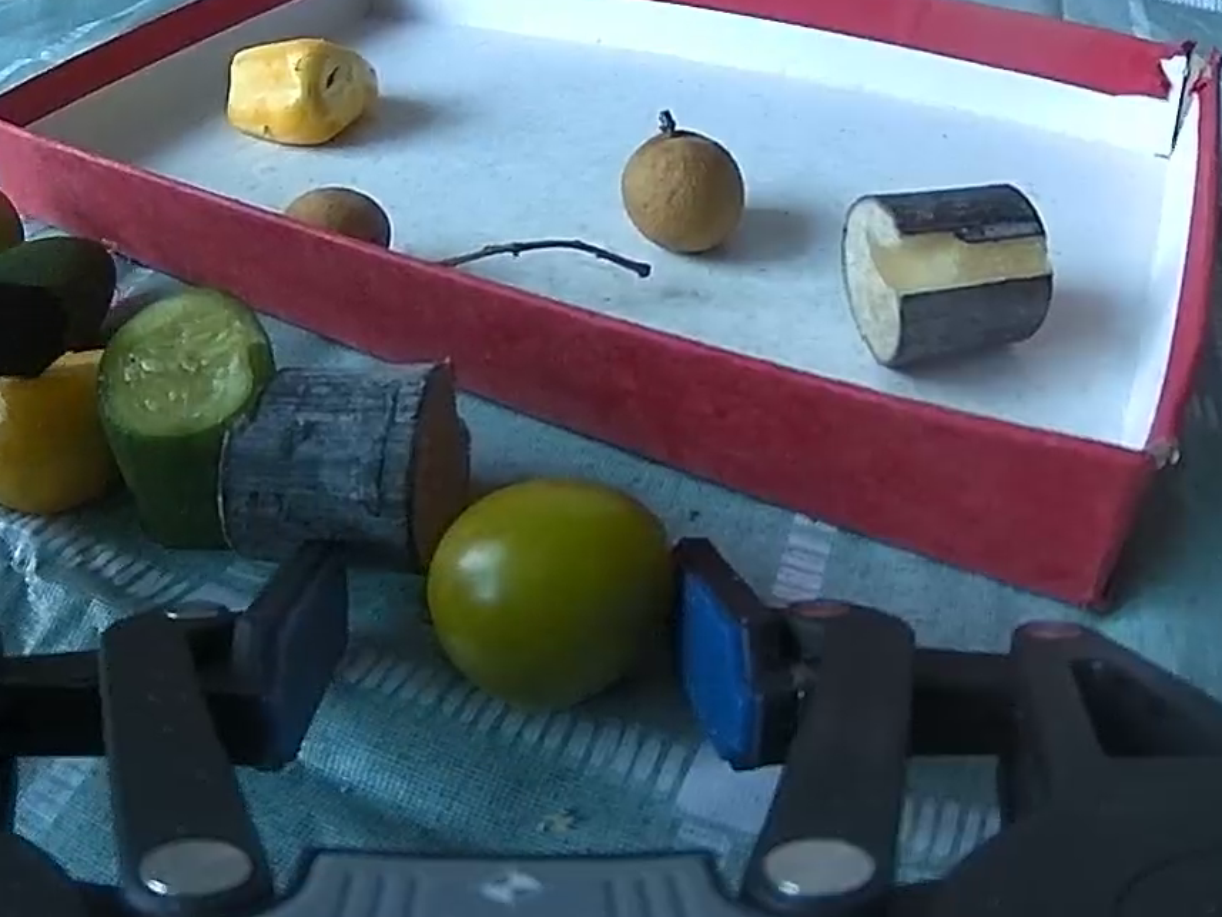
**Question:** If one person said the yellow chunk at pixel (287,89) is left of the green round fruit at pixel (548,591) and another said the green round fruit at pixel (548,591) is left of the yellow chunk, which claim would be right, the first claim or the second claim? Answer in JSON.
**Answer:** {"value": "the first claim"}

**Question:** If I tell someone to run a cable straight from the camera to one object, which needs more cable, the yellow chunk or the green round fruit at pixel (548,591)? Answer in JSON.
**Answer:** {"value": "the yellow chunk"}

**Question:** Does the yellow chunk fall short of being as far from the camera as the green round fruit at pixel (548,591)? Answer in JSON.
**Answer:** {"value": "no"}

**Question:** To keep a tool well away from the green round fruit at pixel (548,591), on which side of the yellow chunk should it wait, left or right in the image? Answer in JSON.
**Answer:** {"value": "left"}

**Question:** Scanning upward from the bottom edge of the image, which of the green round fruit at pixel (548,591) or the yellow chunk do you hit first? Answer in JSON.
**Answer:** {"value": "the green round fruit"}

